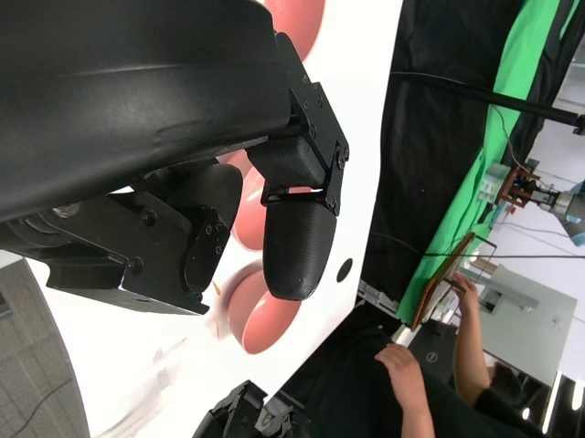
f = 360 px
Along the camera's viewing axis, the spot at pixel (354,130) is 21.6 in out.
The spot at pixel (80,325) appears at a camera distance of 12.2 in.
The spot at pixel (451,36) has a depth from the camera of 31.5 in.
The camera is separated from the spot at pixel (456,119) by 33.7 in.
Measured from the camera, the spot at pixel (483,229) is 54.1 in away.
In this image, the depth of the spot at pixel (557,130) is roughly 64.3 in.
The spot at pixel (354,130) lies at a distance from the spot at pixel (550,175) of about 64.2 in.
